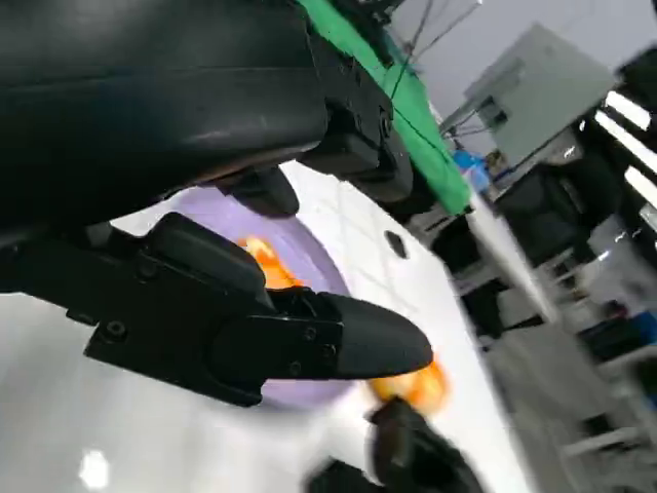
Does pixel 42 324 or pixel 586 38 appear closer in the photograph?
pixel 42 324

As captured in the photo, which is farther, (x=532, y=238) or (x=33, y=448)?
(x=532, y=238)

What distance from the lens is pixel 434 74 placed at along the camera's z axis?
6.918ft

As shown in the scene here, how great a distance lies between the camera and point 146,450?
0.20 m

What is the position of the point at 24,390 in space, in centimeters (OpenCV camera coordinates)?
(-13.9, 6.4, 17.9)

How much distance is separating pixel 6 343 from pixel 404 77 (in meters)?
1.32

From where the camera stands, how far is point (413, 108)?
1.06m

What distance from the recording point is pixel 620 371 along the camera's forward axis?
14.213 feet

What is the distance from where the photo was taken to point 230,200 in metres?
0.36

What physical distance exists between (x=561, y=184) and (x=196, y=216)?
201.2cm

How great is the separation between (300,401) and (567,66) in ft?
4.64

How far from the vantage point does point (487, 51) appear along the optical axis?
2.03m

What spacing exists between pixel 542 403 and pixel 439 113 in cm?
226.9

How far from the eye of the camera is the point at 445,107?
7.243ft

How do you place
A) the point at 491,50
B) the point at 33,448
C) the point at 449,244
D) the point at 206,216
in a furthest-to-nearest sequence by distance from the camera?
the point at 491,50
the point at 449,244
the point at 206,216
the point at 33,448

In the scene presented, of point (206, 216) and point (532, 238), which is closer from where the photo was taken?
point (206, 216)

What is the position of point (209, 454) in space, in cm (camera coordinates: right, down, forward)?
(-7.1, 11.9, 23.1)

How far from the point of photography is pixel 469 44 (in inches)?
79.34

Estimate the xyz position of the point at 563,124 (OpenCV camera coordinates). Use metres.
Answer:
(0.687, -0.371, 1.201)

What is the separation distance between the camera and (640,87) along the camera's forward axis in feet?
13.41

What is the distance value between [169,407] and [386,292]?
0.37 m

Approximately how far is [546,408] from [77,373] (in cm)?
348.8

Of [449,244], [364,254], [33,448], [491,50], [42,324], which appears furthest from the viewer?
[491,50]
